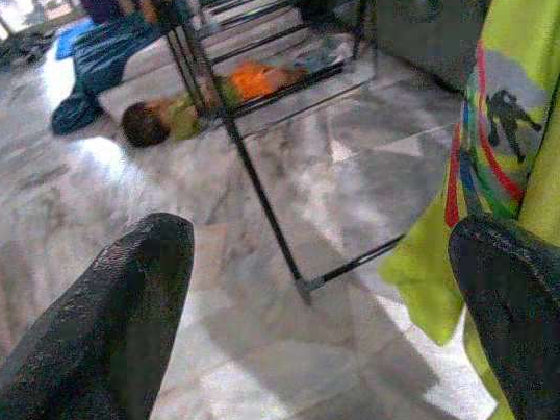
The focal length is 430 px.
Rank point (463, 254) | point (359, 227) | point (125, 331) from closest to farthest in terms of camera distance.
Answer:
point (125, 331) → point (463, 254) → point (359, 227)

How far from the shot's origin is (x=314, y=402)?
0.731 metres

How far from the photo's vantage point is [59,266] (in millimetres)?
1086

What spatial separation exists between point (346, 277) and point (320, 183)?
0.929 feet

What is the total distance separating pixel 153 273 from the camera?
7.6 cm

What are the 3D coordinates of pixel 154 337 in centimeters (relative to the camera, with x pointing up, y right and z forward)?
(-2.3, -2.2, 7.7)

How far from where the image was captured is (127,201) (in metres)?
1.204

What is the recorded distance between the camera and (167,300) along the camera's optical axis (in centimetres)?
8.3

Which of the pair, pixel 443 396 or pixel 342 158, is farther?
pixel 342 158

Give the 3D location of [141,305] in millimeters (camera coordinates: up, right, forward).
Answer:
(-16, -23, 70)

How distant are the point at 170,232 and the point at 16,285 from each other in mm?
1187

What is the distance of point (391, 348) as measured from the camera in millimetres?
758

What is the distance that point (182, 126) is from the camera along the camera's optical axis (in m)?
1.306

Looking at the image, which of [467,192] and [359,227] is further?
[359,227]

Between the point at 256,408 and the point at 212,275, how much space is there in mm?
311

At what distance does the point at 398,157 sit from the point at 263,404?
65.4 centimetres

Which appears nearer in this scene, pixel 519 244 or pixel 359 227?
pixel 519 244

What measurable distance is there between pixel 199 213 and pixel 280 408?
53.9 centimetres

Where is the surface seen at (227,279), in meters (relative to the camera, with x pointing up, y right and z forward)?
(-0.154, -0.115, 0.942)

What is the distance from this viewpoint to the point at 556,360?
0.062 metres

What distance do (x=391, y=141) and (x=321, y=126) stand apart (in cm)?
21.8

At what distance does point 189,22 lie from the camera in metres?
0.658

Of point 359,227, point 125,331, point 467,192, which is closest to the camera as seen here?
point 125,331
